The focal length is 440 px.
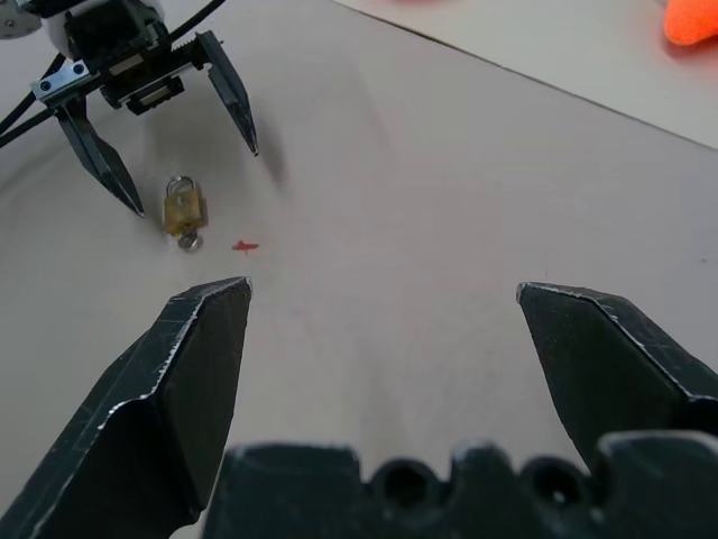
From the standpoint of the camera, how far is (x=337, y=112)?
30.7 cm

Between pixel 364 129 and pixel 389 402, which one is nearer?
pixel 389 402

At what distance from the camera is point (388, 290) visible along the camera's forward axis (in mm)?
226

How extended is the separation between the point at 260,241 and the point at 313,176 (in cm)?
5.5

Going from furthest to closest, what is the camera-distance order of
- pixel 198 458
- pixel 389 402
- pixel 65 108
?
pixel 65 108, pixel 389 402, pixel 198 458

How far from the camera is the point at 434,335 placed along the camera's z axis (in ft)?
0.690

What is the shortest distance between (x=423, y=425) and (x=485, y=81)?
24.0cm

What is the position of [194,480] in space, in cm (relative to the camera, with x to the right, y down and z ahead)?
(-2.3, 3.2, 6.5)

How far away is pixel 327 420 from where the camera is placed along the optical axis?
7.65 inches

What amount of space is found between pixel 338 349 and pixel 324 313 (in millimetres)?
21

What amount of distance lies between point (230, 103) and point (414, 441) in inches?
8.13

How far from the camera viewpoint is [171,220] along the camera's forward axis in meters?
0.260

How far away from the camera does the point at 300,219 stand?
0.848 feet

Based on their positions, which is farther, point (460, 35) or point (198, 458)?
point (460, 35)

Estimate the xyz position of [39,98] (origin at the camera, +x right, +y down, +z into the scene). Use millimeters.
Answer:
(-170, -91, 239)

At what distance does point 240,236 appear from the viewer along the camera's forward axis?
257 millimetres

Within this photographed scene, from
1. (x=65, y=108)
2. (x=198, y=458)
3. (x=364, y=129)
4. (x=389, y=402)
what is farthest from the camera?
(x=364, y=129)

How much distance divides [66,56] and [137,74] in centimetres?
3.9

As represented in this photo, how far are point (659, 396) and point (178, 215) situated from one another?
0.824ft

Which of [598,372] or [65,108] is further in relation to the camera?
[65,108]

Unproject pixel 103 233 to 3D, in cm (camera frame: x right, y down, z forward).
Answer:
(-15.2, -2.0, 26.8)

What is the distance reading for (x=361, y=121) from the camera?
0.982 feet

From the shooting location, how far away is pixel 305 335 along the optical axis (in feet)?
0.714
